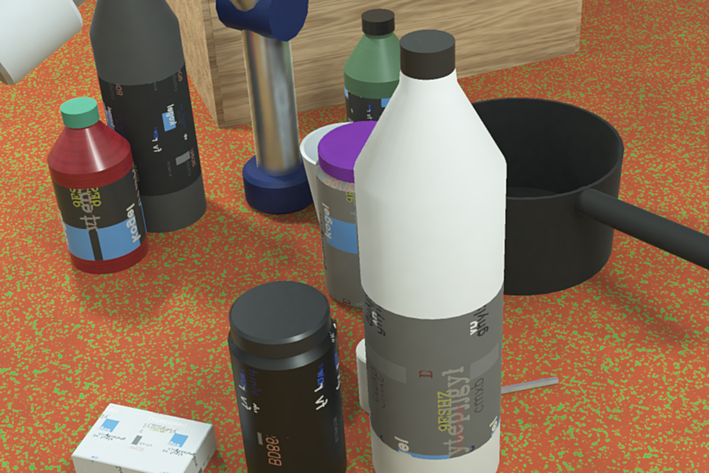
Prompt: What is the distance between the camera and the bottle at (97, 192)? Tell me briefly.
Response: It's roughly 93.8 centimetres from the lens.

Prompt: Distance of the jar at (287, 380) relative to the surface at (201, 410)? Tell me briefly.
Response: Close to 17.0 centimetres.

Prompt: I need to know if the surface at (109, 235) is closer than 70 centimetres to the camera.
Response: no

Prompt: Is the surface at (358, 93) nearer to the camera than the surface at (468, 420), or the other way round? Tell me briefly.
Response: The surface at (468, 420) is the nearer one.

Prompt: the depth at the surface at (96, 255)? Tell me briefly.
Response: It's roughly 97.2 centimetres from the lens.

Prompt: Is the jar at (287, 380) in excess of 42 centimetres from the lens?
Response: yes

Prompt: What is the depth value of the surface at (106, 95)? Tell me briefly.
Response: Estimated at 96.7 centimetres.

